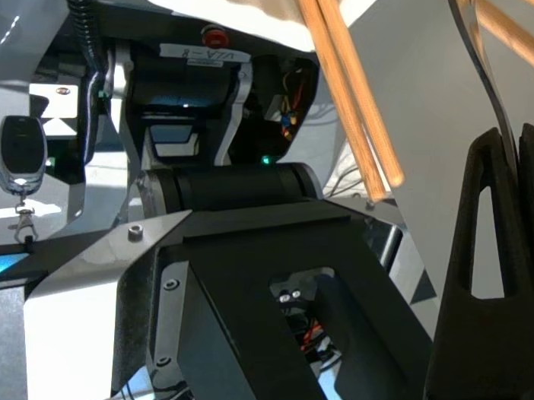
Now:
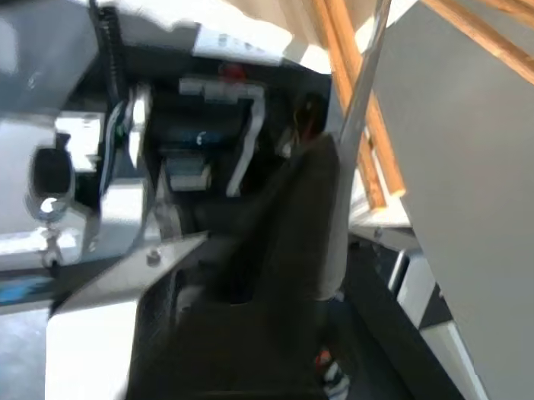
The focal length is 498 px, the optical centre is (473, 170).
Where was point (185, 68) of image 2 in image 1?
[165, 31]
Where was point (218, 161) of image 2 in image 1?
[205, 129]
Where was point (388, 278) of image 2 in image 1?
[380, 253]
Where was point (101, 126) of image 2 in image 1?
[79, 91]
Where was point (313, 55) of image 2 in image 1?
[292, 33]
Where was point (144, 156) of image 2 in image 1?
[127, 122]
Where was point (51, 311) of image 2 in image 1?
[26, 291]
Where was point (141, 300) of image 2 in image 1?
[122, 278]
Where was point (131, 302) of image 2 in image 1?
[112, 280]
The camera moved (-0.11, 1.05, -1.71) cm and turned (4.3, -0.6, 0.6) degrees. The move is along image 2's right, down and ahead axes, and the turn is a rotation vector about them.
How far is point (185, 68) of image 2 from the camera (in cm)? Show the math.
Same point in image 1: (165, 31)
Lens distortion: small
Without the rotation = (165, 31) rotated by (-4.3, 0.6, -0.6) degrees = (176, 74)
Parallax in x = 176 − 185 = -9 px, too small to triangulate
Estimated depth ≈ 63.1 cm
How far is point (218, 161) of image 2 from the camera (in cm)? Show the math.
Same point in image 1: (205, 129)
Lens distortion: small
Without the rotation = (205, 129) rotated by (-4.3, 0.6, -0.6) degrees = (212, 169)
Parallax in y = 169 − 161 = 8 px, too small to triangulate
Estimated depth ≈ 81.7 cm
